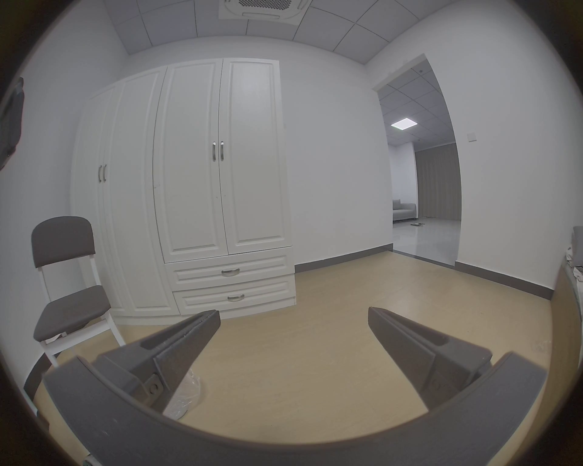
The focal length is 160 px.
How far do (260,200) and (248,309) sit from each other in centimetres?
71.4

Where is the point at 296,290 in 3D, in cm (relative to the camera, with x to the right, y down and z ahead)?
(4.1, 48.5, 128.9)

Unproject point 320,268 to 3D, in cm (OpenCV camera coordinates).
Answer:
(32.6, 39.0, 174.1)

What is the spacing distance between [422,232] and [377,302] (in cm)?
312.0

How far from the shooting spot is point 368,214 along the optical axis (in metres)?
1.855

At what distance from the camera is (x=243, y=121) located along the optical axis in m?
0.791

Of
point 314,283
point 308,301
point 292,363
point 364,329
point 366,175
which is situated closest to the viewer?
point 292,363

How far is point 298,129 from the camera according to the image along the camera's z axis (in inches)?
56.72

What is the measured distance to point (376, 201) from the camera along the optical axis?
1.873 m

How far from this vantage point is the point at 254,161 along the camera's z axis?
2.798ft

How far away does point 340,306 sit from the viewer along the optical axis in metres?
1.004

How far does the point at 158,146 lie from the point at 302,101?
1.469 m

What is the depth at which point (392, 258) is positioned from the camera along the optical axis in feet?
5.733

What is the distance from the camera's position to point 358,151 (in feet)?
5.563

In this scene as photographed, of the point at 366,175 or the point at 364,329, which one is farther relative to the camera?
the point at 366,175

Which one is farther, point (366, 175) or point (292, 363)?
point (366, 175)

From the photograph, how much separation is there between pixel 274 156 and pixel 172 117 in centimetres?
67.8

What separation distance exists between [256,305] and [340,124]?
2.012 meters

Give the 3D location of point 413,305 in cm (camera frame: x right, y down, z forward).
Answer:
(82.8, 49.1, 85.3)

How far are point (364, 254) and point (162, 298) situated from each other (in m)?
2.101

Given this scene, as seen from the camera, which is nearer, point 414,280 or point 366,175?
point 414,280

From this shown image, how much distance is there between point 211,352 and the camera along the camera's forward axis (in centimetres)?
64.4

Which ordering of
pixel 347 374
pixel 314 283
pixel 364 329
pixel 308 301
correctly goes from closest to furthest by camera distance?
pixel 347 374 → pixel 364 329 → pixel 308 301 → pixel 314 283
